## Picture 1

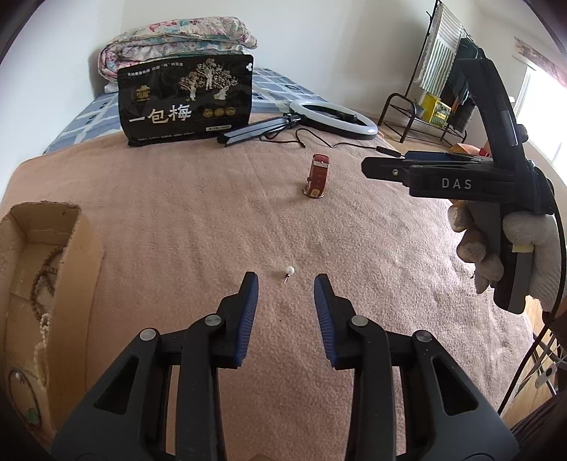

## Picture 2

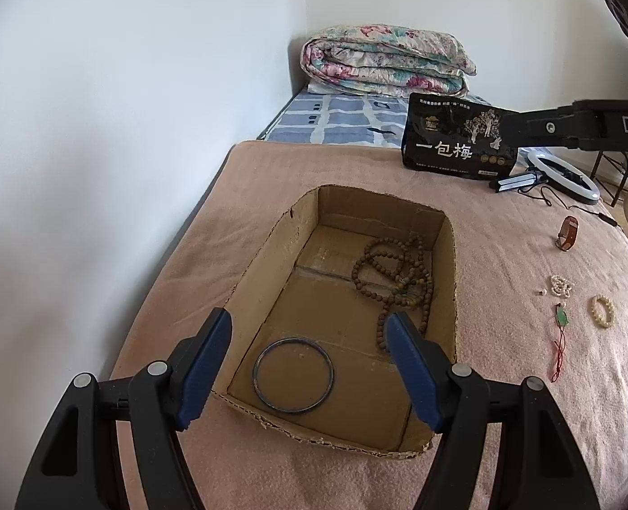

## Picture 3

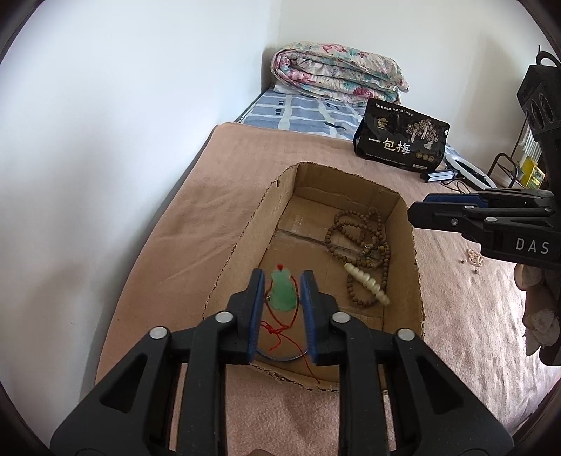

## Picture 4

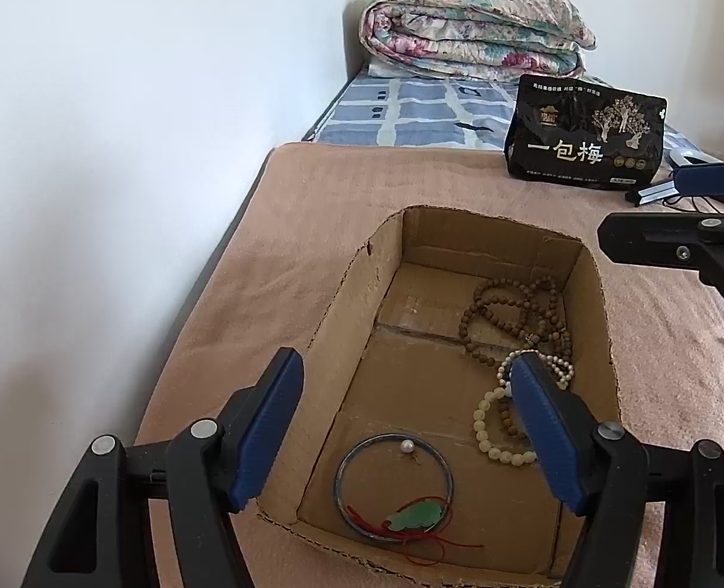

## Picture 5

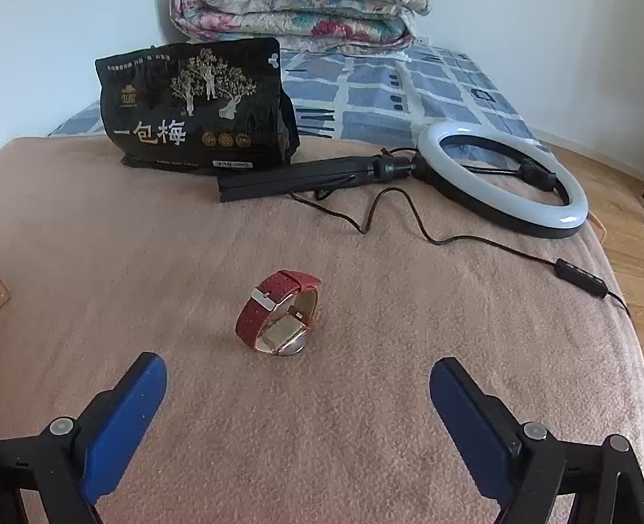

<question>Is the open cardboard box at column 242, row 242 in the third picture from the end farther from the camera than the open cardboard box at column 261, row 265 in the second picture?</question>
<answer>No</answer>
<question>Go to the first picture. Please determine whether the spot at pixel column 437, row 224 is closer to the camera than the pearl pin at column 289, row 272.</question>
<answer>No</answer>
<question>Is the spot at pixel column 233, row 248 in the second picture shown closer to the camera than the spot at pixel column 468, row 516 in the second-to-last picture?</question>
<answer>No</answer>
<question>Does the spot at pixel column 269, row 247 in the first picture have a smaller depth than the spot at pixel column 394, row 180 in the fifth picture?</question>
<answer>Yes</answer>
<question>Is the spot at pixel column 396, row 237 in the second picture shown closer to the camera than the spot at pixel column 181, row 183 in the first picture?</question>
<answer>No</answer>
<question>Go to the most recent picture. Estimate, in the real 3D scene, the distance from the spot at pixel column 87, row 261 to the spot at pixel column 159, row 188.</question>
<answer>Roughly 12.3 centimetres</answer>
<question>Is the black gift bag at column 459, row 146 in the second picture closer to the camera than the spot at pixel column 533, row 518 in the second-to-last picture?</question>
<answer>No</answer>
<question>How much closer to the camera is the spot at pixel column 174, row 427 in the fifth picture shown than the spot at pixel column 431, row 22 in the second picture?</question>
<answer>82.3 centimetres</answer>
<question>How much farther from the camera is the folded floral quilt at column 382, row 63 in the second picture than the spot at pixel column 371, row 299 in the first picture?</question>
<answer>68.5 centimetres</answer>
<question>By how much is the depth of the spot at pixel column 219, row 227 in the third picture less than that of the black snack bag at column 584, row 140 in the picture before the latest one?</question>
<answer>11.7 centimetres</answer>
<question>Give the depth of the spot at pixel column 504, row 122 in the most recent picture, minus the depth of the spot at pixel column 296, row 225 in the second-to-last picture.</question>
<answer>19.9 centimetres</answer>
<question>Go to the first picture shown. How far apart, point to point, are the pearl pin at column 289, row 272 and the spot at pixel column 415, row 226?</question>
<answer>Roughly 22.0 centimetres</answer>
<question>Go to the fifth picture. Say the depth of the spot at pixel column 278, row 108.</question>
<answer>Roughly 30.1 centimetres</answer>
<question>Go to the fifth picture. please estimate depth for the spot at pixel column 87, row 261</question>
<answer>Roughly 27.1 centimetres</answer>
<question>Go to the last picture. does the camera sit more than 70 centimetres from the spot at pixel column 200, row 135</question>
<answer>No</answer>
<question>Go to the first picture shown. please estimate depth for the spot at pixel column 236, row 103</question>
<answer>Roughly 32.8 centimetres</answer>
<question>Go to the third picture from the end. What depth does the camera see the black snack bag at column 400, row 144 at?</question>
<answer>Roughly 42.8 centimetres</answer>
